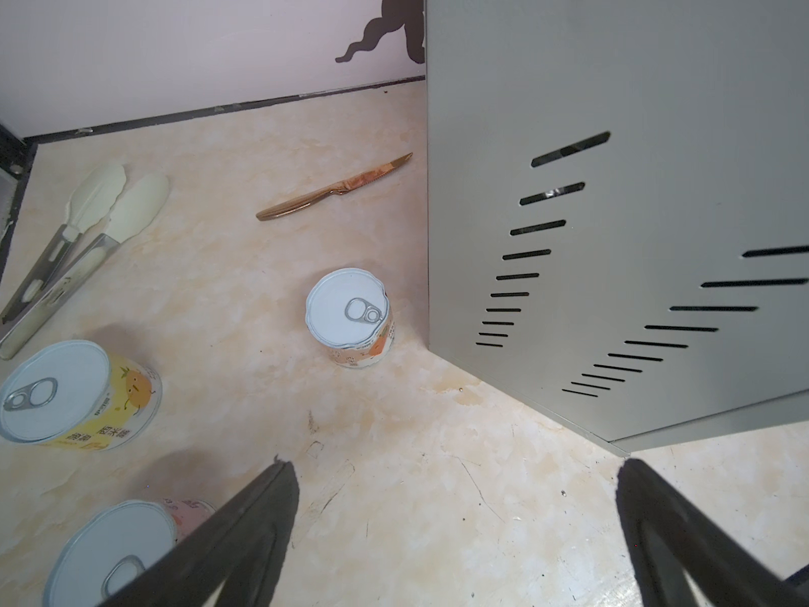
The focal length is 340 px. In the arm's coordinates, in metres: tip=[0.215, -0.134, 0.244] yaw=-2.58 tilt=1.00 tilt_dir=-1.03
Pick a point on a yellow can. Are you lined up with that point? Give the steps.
Yellow can: at (79, 399)
Where the gripper would land if it went straight down: (441, 499)
Error right in the image ≈ -0.279 m
Error up in the image ≈ 0.063 m
Image right, in the arm's axes = (cos(yaw), sin(yaw)) = (cos(-2.58), sin(-2.58)) = (-0.846, -0.533)
Image up, in the arm's axes = (-sin(yaw), cos(yaw)) = (0.533, -0.846)
Move = error right × image right + error up × image up = -0.279 × (-0.846, -0.533) + 0.063 × (0.533, -0.846) = (0.270, 0.095) m
Target = tip + move = (0.215, -0.134) + (0.270, 0.095) = (0.485, -0.039) m
Distance to move = √(0.270² + 0.095²) = 0.286 m
Lined up (within 0.02 m)? 0.286 ≥ 0.02, so no
